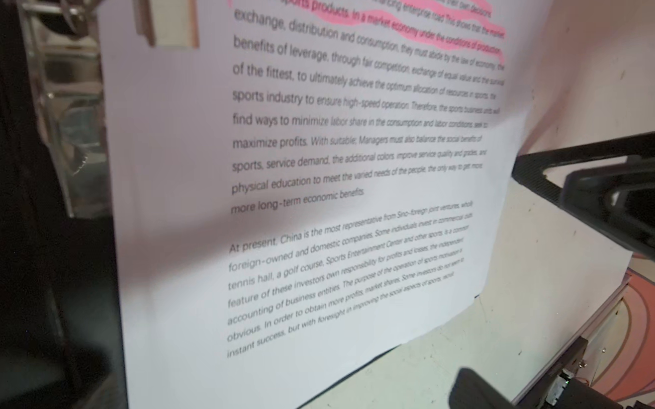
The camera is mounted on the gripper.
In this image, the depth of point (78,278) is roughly 7.9 cm.
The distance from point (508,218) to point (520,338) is 16.6 cm.
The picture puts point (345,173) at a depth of 13.3 cm.
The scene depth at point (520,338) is 35.5 cm.
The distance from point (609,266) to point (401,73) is 53.7 cm.
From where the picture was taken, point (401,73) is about 13.8 cm away.
